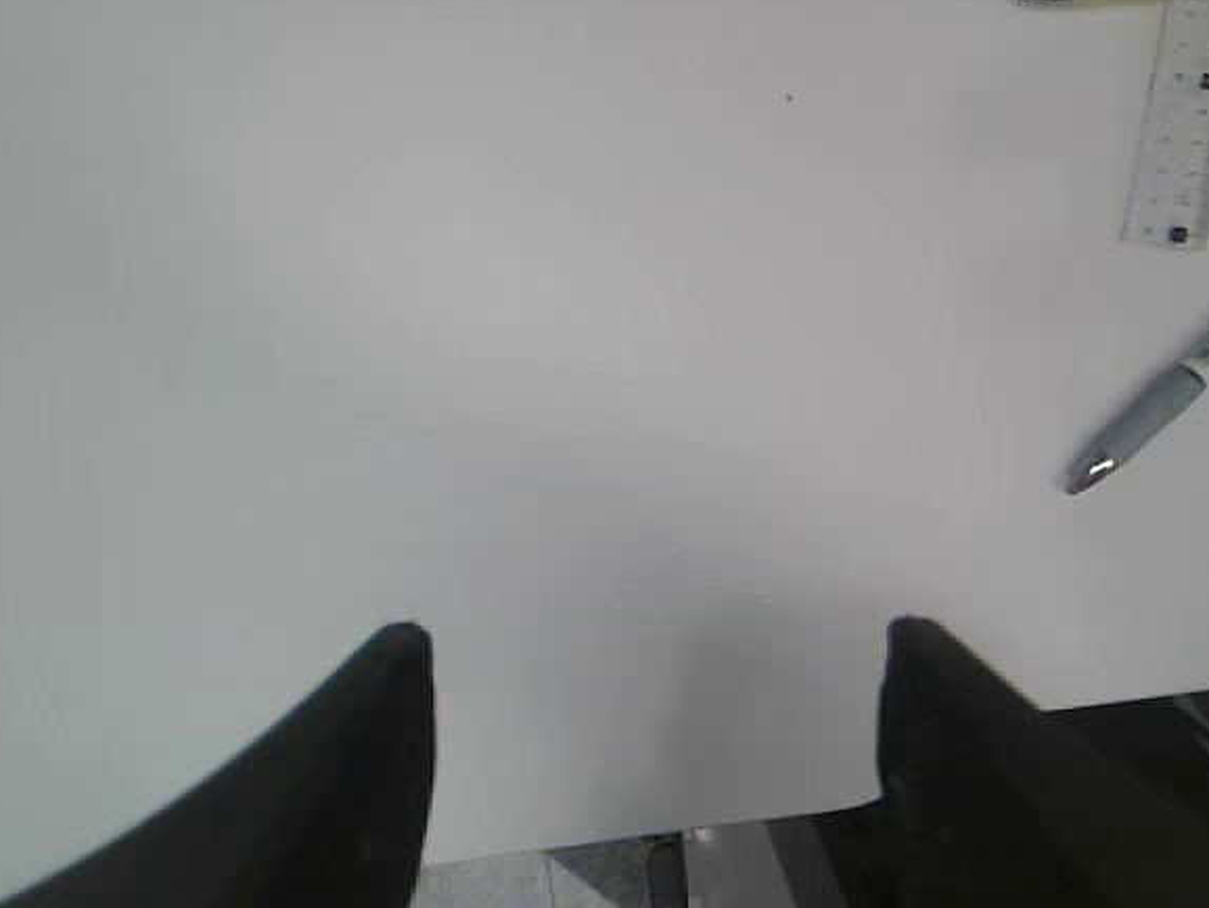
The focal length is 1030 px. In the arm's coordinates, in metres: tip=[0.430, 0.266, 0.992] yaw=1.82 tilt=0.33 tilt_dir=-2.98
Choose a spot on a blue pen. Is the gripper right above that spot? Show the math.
Blue pen: at (1193, 386)
Where the gripper would land: (627, 495)
Gap right in the picture ~ 0.187 m
Gap up in the picture ~ 0.039 m
Picture right, in the arm's axes = (cos(yaw), sin(yaw)) = (cos(1.82), sin(1.82)) = (-0.247, 0.969)
Picture up, in the arm's axes = (-sin(yaw), cos(yaw)) = (-0.969, -0.247)
Move = gap right * picture right + gap up * picture up = 0.187 * (-0.247, 0.969) + 0.039 * (-0.969, -0.247) = (-0.084, 0.172) m
Goal = tip + move = (0.430, 0.266) + (-0.084, 0.172) = (0.346, 0.438) m
Distance to move = sqrt((-0.084)**2 + 0.172**2) = 0.191 m
Lined up (within 0.02 m)? 0.191 >= 0.02, so no
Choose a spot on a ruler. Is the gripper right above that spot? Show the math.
Ruler: at (1193, 114)
Where the gripper would land: (627, 495)
Gap right in the picture ~ 0.188 m
Gap up in the picture ~ 0.131 m
Picture right, in the arm's axes = (cos(yaw), sin(yaw)) = (cos(1.82), sin(1.82)) = (-0.247, 0.969)
Picture up, in the arm's axes = (-sin(yaw), cos(yaw)) = (-0.969, -0.247)
Move = gap right * picture right + gap up * picture up = 0.188 * (-0.247, 0.969) + 0.131 * (-0.969, -0.247) = (-0.173, 0.150) m
Goal = tip + move = (0.430, 0.266) + (-0.173, 0.150) = (0.257, 0.416) m
Distance to move = sqrt((-0.173)**2 + 0.150**2) = 0.229 m
Lined up (within 0.02 m)? 0.229 >= 0.02, so no
